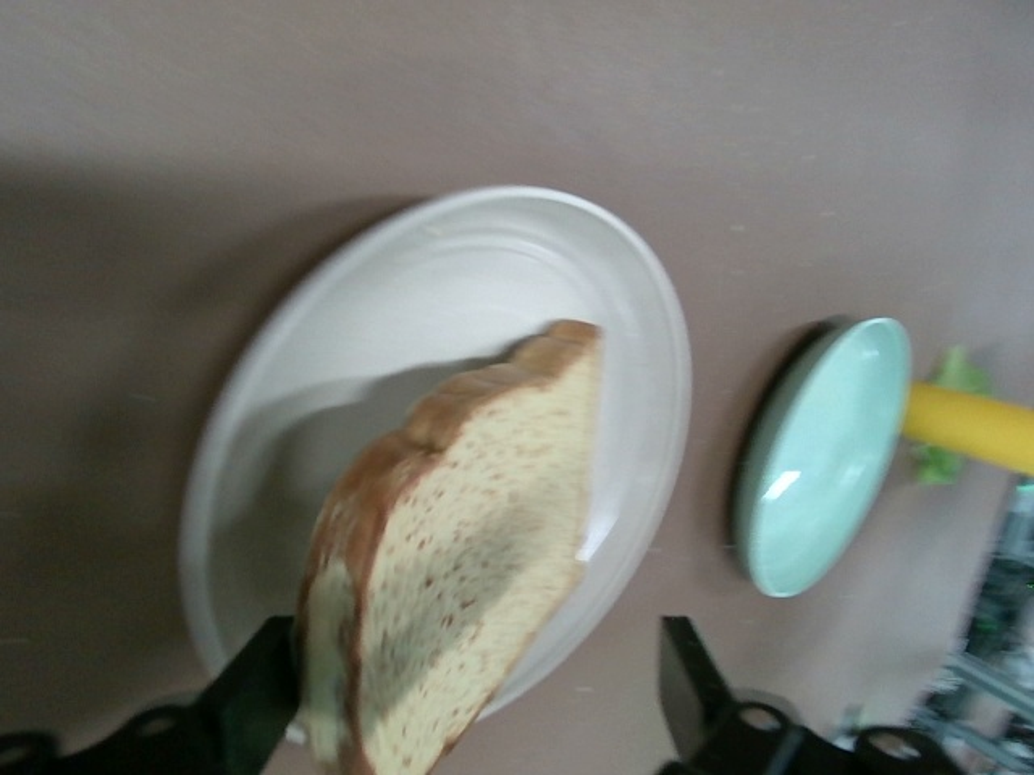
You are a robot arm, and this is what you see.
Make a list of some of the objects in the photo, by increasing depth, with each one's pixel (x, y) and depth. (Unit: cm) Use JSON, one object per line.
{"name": "bread slice", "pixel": [438, 557], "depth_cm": 15.8}
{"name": "white plate", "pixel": [443, 284], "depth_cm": 19.9}
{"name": "light green bowl", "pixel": [821, 448], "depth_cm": 45.6}
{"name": "yellow cylindrical object", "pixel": [975, 427], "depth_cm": 48.7}
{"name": "green leafy vegetable", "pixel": [934, 465], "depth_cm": 68.6}

